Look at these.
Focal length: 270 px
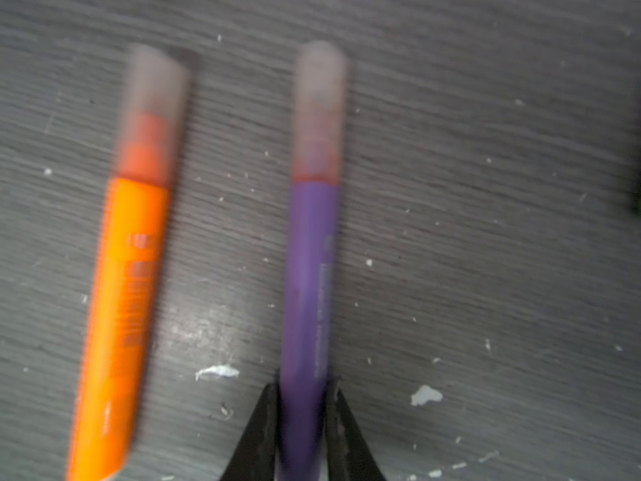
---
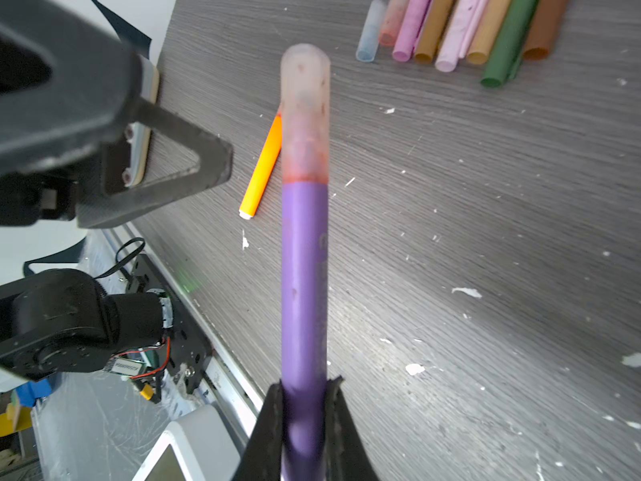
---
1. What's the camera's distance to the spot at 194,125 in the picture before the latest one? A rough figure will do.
The spot at 194,125 in the picture before the latest one lies at roughly 9 cm from the camera.
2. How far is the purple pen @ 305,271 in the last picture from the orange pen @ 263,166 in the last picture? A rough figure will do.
The distance separating the purple pen @ 305,271 in the last picture and the orange pen @ 263,166 in the last picture is roughly 21 cm.
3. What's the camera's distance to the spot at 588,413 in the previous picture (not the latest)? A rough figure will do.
The z-distance from the camera to the spot at 588,413 in the previous picture (not the latest) is 10 cm.
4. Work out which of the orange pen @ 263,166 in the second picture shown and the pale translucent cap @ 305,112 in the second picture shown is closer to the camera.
Of the orange pen @ 263,166 in the second picture shown and the pale translucent cap @ 305,112 in the second picture shown, the camera is closer to the pale translucent cap.
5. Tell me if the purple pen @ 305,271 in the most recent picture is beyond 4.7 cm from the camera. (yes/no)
Yes
